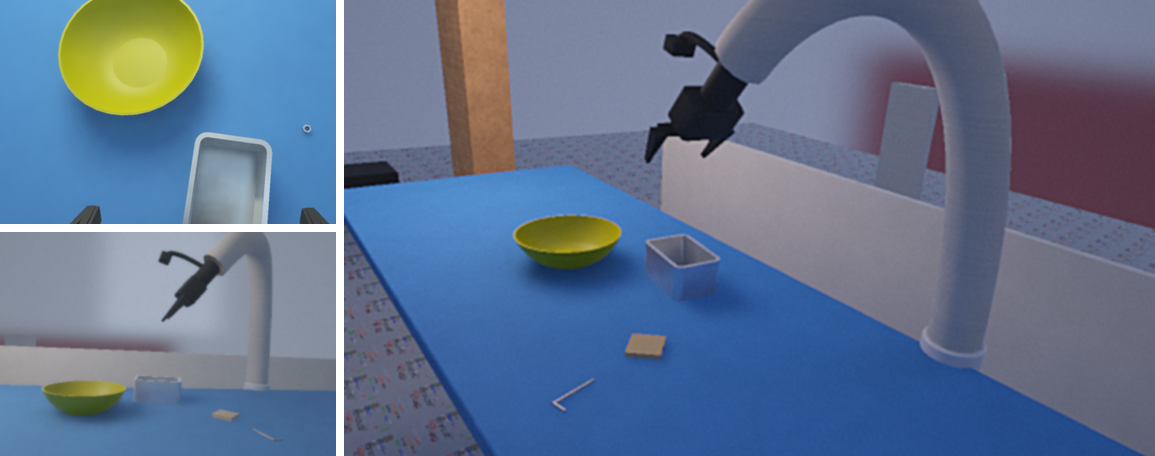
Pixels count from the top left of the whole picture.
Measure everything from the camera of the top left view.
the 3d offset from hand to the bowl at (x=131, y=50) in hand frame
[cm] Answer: 10.1 cm to the left, 1.8 cm up and 29.8 cm forward from the fingertips.
